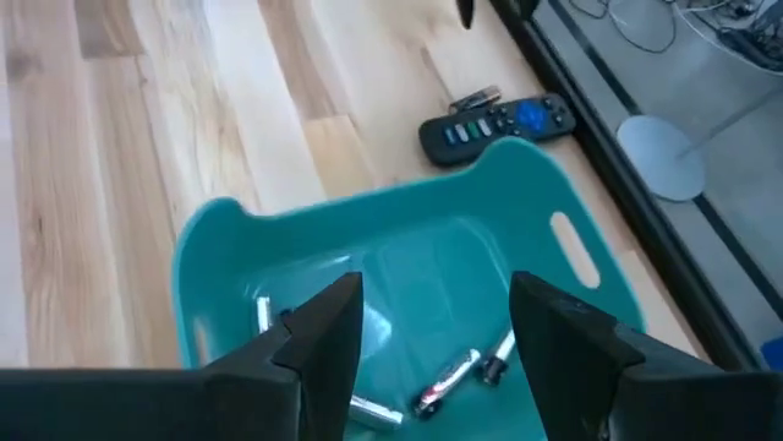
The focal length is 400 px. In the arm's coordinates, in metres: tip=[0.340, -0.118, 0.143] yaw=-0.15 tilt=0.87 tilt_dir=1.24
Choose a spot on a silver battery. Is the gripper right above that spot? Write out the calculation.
Silver battery: at (373, 415)
Where the gripper would land: (365, 365)
Offset right in the picture: about 0.004 m
Offset up in the picture: about -0.028 m
Picture right, in the arm's axes = (cos(yaw), sin(yaw)) = (cos(-0.15), sin(-0.15)) = (0.989, -0.149)
Picture up, in the arm's axes = (-sin(yaw), cos(yaw)) = (0.149, 0.989)
Move = offset right * picture right + offset up * picture up = 0.004 * (0.989, -0.149) + (-0.028) * (0.149, 0.989) = (0.000, -0.028) m
Target = tip + move = (0.340, -0.118) + (0.000, -0.028) = (0.340, -0.146) m
Length of the move = sqrt(0.000^2 + (-0.028)^2) = 0.028 m
Lined up (within 0.02 m)? 0.028 >= 0.02, so no
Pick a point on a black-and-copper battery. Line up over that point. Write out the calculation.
Black-and-copper battery: at (487, 96)
Where the gripper would land: (365, 365)
Offset right in the picture: about 0.091 m
Offset up in the picture: about 0.218 m
Picture right, in the arm's axes = (cos(yaw), sin(yaw)) = (cos(-0.15), sin(-0.15)) = (0.989, -0.149)
Picture up, in the arm's axes = (-sin(yaw), cos(yaw)) = (0.149, 0.989)
Move = offset right * picture right + offset up * picture up = 0.091 * (0.989, -0.149) + 0.218 * (0.149, 0.989) = (0.122, 0.202) m
Target = tip + move = (0.340, -0.118) + (0.122, 0.202) = (0.462, 0.084) m
Length of the move = sqrt(0.122^2 + 0.202^2) = 0.236 m
Lined up to begin with (within 0.02 m)? 0.236 >= 0.02, so no
